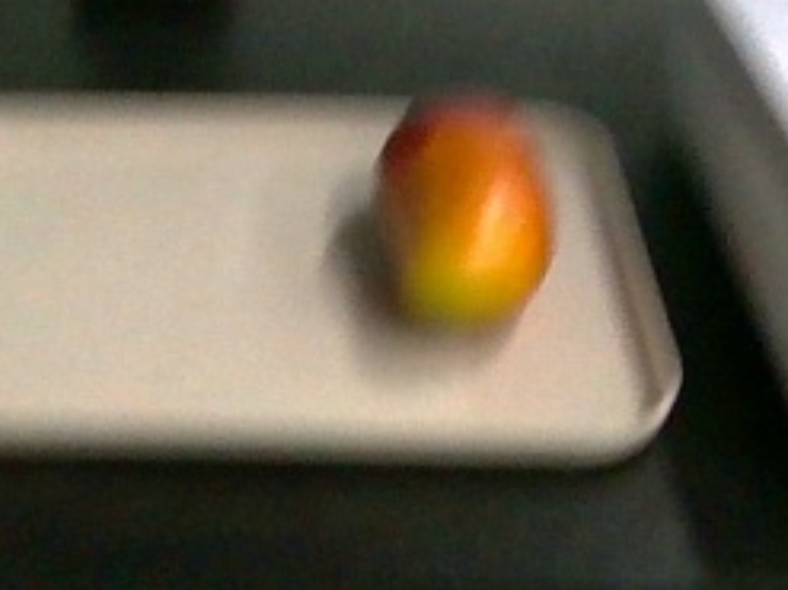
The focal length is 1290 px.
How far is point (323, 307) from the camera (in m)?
0.474
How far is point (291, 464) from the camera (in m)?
0.409
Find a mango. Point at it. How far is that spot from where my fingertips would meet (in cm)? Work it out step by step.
Where the fingertips would meet: pixel (427, 567), depth ≈ 10.0 cm
Mango: pixel (460, 215), depth ≈ 43.8 cm
Ahead = object depth − fingertip depth = 43.8 − 10.0 = 33.8 cm
Right of the fingertips ≈ 4.1 cm
Down from the fingertips ≈ -4.4 cm
Distance = √(ahead² + right² + down²) = √(33.8² + 4.1² + (-4.4)²) = 34.3 cm
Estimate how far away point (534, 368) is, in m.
0.440
